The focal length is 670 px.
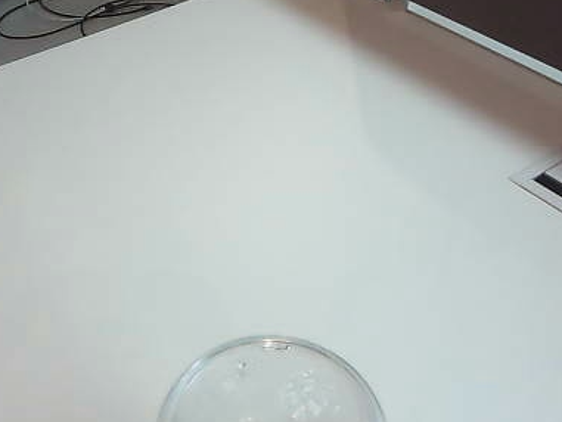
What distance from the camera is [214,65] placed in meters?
0.77

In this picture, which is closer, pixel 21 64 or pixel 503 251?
pixel 503 251

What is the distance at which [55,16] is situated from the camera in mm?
2521

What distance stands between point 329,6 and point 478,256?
0.45 meters

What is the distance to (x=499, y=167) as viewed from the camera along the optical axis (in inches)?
24.46

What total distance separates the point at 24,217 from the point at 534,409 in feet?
1.43

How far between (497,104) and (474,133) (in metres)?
0.06

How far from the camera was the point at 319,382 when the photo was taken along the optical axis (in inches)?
11.41

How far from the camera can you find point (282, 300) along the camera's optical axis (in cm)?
51.4

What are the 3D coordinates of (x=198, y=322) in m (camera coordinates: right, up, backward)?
(-0.062, -0.084, -0.501)

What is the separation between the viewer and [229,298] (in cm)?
51.6

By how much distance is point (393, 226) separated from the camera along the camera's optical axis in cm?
57.1

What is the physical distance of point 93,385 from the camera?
0.46m

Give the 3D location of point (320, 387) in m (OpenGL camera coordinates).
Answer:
(0.017, -0.075, -0.289)

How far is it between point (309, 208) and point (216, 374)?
30.4 centimetres

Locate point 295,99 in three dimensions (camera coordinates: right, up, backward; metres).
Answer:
(0.015, 0.118, -0.714)

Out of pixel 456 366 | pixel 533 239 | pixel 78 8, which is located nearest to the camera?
pixel 456 366

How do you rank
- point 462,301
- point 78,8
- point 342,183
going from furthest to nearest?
point 78,8
point 342,183
point 462,301

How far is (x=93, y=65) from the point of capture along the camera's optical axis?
2.568ft

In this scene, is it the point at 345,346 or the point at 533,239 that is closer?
the point at 345,346

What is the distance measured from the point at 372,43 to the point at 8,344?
20.69 inches

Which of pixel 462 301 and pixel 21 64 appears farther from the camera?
pixel 21 64

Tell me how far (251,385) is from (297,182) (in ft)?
1.11
